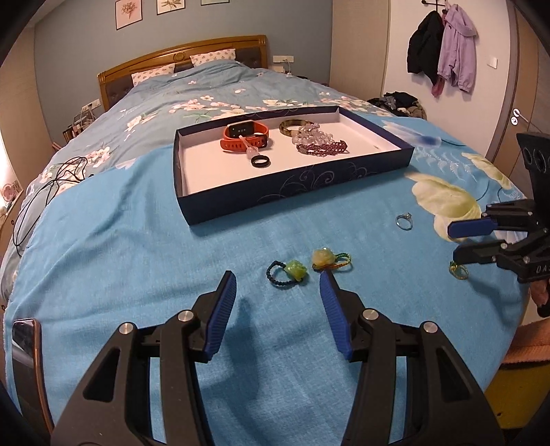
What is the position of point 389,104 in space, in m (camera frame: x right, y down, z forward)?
(0.919, -0.962, 1.369)

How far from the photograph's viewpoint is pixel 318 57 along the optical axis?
2.001 meters

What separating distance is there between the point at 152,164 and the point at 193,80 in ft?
5.252

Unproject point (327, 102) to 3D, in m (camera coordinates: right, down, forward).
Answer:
(0.225, -0.535, 0.826)

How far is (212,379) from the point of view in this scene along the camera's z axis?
0.304ft

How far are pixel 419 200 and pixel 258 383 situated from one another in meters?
0.240

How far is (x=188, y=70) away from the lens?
143.3 cm

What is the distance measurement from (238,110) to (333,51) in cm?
236.0

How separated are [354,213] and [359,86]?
2.373m

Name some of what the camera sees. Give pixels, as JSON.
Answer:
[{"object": "orange watch", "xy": [246, 136]}, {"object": "brown bangle", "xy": [292, 123]}, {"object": "silver ring", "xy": [404, 221]}, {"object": "green charm ring", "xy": [292, 271]}, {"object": "yellow charm ring", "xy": [327, 259]}, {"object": "black ring", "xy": [260, 161]}]

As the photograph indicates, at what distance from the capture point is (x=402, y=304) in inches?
4.92

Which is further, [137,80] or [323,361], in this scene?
[137,80]

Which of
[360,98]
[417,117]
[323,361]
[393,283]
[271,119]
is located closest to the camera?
[323,361]

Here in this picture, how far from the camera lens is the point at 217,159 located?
0.260 metres

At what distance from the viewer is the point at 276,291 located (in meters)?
0.137

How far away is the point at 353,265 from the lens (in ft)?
0.495

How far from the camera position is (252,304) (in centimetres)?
13.0

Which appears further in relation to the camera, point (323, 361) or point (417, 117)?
point (417, 117)
